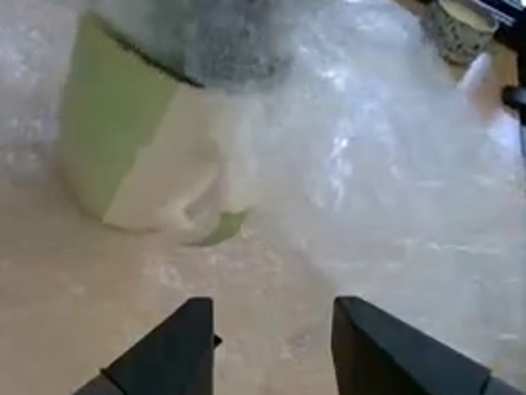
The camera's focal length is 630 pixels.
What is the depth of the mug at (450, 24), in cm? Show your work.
True size ≈ 6.5 cm
Edges: (426, 10), (489, 47)
Size in pixels = √((489 − 426)² + (47 − 10)²) = 73 px
Depth = focal length × true size / size in pixels = 630 × 6.5 / 73 = 56.1 cm
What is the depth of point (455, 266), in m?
0.382
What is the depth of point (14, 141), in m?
0.323
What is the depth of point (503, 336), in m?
0.357
